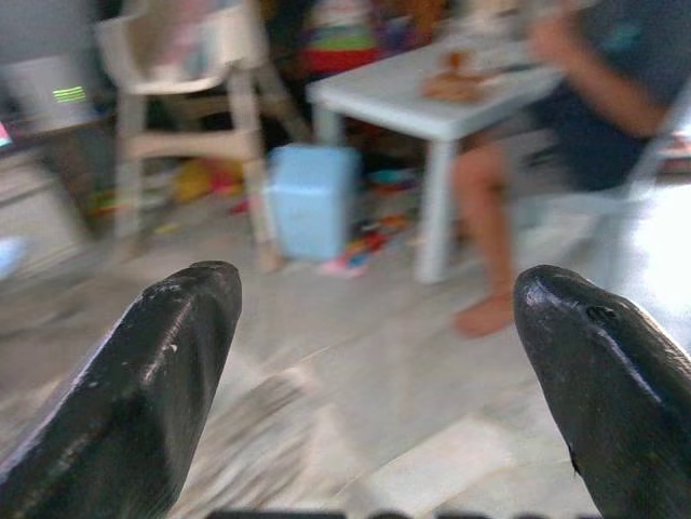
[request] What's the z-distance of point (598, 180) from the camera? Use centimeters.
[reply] 95.4
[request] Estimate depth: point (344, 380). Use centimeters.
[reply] 100.3
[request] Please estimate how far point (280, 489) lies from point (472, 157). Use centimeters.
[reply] 78.2
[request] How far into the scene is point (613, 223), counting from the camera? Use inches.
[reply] 39.7
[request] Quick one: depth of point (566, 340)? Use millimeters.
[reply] 78
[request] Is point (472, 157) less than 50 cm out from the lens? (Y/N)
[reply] N
